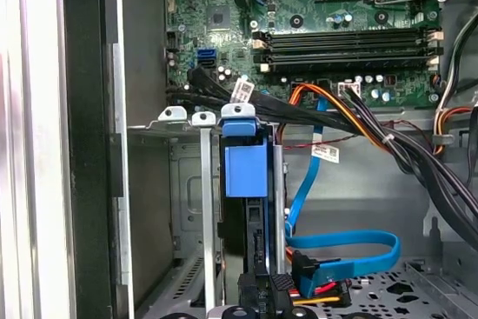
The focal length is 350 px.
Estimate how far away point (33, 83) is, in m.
0.357
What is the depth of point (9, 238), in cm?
36.3
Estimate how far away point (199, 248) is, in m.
0.336
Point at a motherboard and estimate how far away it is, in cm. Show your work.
Pixel: (279, 16)
Edges: (167, 26), (439, 26)
Size in pixels = 439 − 167 = 272 px
Real size ≈ 24.6 cm
Depth = focal length × real size ÷ size in pixels = 350 × 24.6 ÷ 272 = 31.7 cm
